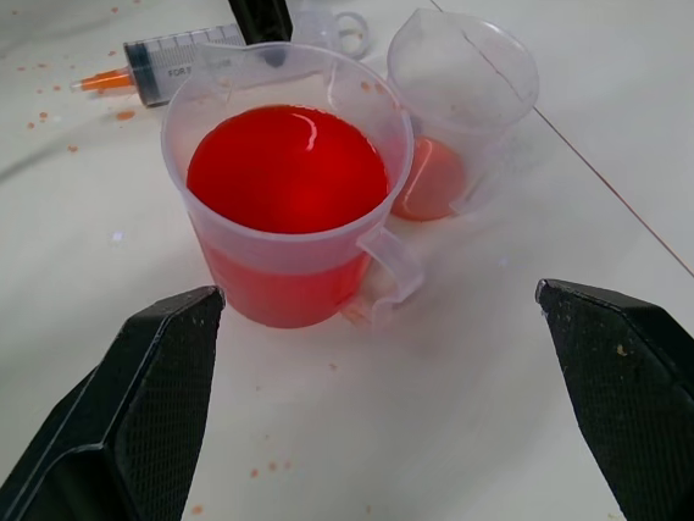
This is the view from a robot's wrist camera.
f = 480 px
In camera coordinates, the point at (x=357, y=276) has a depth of 22.1 cm.
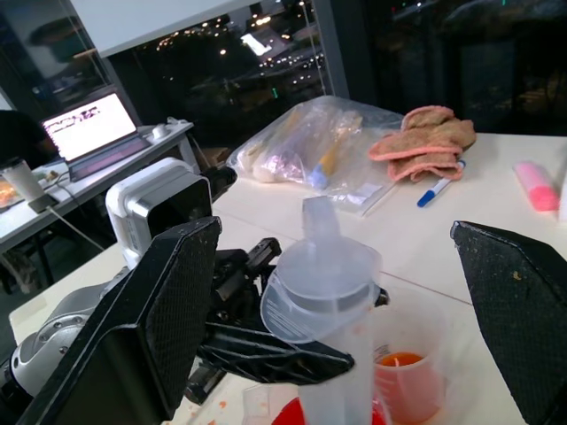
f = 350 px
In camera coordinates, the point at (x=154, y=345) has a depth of 6.3 cm.
